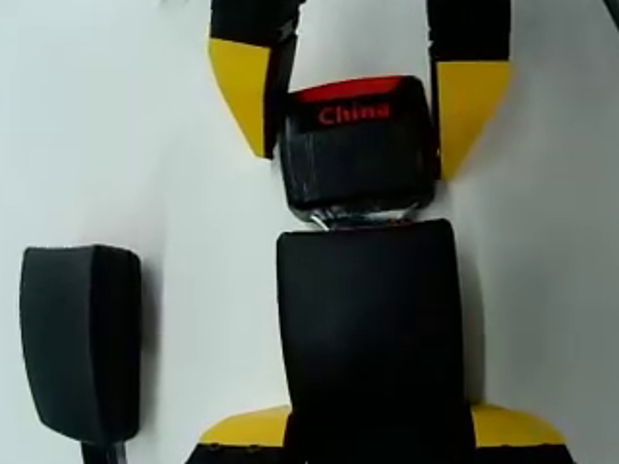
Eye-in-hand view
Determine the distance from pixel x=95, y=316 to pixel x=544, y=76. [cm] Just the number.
19.2
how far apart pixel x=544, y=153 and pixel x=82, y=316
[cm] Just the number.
17.5
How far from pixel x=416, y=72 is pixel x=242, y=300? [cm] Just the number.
10.9
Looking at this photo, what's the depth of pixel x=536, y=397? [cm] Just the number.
11.3
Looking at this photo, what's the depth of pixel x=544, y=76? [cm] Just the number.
13.7
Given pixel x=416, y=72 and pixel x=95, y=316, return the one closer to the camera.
pixel x=95, y=316
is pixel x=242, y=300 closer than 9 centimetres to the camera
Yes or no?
no
